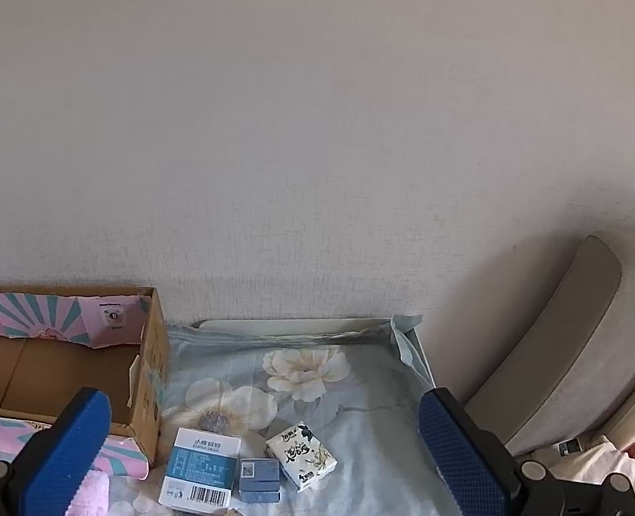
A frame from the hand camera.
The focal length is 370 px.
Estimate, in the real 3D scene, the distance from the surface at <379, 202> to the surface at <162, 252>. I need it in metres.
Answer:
Approximately 0.258 metres
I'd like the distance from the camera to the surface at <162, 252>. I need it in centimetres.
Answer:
Approximately 40.7 centimetres
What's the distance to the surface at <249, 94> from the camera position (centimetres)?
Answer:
Approximately 31.7 centimetres
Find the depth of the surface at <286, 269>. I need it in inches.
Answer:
Approximately 17.4 inches
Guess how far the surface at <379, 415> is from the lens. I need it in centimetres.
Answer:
Approximately 36.3 centimetres
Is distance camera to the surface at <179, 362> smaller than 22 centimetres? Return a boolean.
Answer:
False
